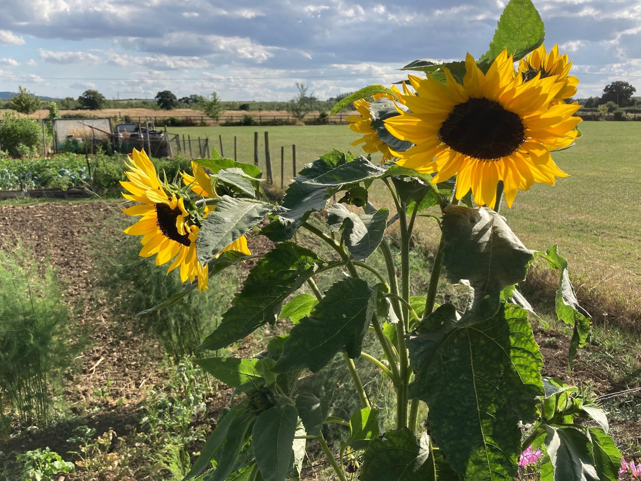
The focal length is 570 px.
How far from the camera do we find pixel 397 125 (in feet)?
2.73

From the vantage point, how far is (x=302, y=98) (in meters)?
65.4

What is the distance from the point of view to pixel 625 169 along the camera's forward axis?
16877mm

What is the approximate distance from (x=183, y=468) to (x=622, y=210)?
999 centimetres

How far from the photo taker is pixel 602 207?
11.0 m

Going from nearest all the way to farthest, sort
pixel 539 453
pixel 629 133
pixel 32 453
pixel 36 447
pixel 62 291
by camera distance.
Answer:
1. pixel 539 453
2. pixel 32 453
3. pixel 36 447
4. pixel 62 291
5. pixel 629 133

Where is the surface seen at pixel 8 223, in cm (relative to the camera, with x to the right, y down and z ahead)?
(-534, -28, 1012)

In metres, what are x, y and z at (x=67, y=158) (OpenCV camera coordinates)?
(-7.29, -2.38, 16.97)

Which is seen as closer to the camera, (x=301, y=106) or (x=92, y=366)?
(x=92, y=366)

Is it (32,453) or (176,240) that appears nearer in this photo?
(176,240)

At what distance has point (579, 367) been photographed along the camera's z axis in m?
3.95

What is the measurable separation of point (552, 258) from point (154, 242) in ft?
2.36

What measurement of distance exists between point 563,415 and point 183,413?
278cm

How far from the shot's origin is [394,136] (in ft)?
2.80

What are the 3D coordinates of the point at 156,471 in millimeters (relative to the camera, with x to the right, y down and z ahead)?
(-907, 1279, 3215)

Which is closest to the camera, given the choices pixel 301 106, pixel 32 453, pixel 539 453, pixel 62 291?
pixel 539 453

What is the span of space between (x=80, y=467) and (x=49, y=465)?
428 millimetres

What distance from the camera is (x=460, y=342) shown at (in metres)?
0.80

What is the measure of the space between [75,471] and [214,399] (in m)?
1.03

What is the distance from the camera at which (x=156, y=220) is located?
1075 mm

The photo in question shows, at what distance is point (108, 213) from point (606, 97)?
6642 centimetres

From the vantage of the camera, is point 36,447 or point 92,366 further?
point 92,366

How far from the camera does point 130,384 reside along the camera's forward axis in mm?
4530
